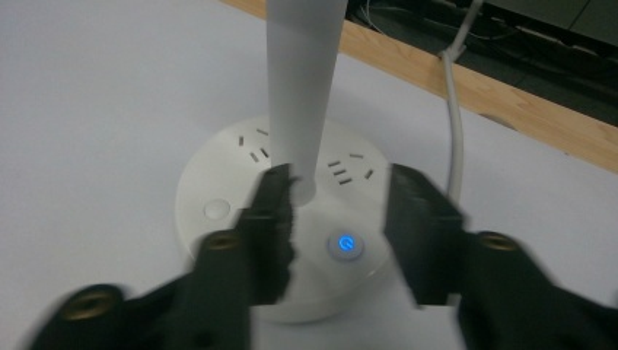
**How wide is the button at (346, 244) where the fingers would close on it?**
around 1.6 cm

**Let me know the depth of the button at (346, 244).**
around 14.5 cm

